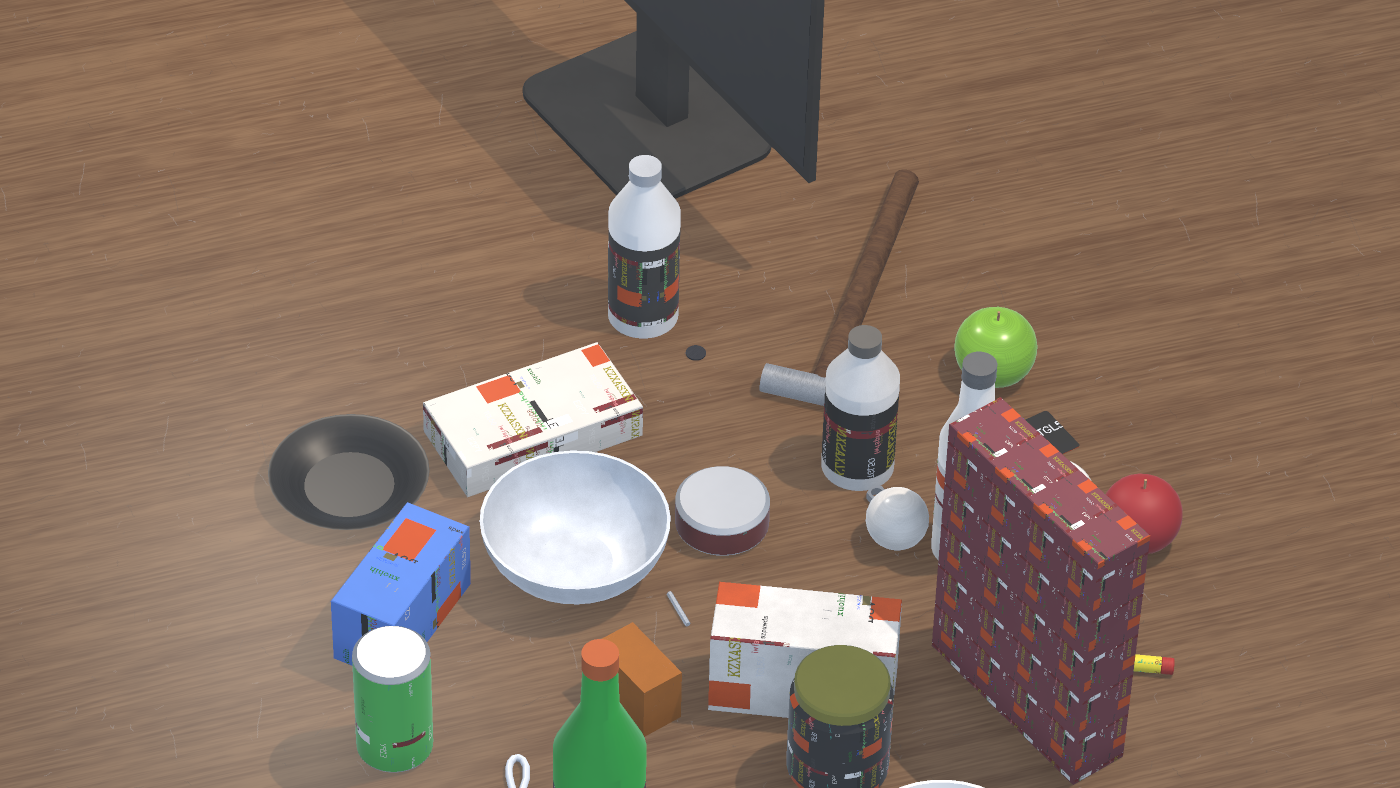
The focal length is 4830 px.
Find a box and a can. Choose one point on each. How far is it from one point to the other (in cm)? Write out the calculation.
Box: pixel (784, 636), depth ~ 413.3 cm
Can: pixel (393, 698), depth ~ 406.6 cm
Gap across the image ~ 33.4 cm
Depth gap = 413.3 - 406.6 = 6.7 cm
Total distance = sqrt(gap across the image**2 + depth gap**2) = sqrt(33.4**2 + 6.7**2) = 34.1 cm
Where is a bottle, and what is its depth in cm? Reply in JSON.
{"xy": [599, 730], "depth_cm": 387.4}
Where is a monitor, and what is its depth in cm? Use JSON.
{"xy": [692, 91], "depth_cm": 475.0}
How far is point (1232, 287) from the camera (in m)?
4.583
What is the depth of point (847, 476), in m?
4.374
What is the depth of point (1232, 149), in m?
4.720
